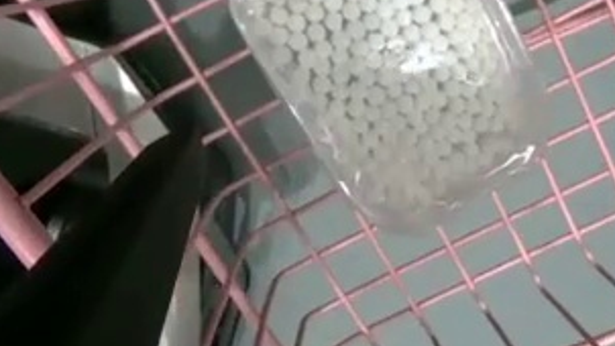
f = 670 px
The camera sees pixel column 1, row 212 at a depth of 155 millimetres.
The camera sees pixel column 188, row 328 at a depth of 776 millimetres.
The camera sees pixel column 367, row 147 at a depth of 182 millimetres.
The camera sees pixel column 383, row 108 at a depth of 178 millimetres.
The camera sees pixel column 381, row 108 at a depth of 178 millimetres.
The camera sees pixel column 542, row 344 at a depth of 959 millimetres.
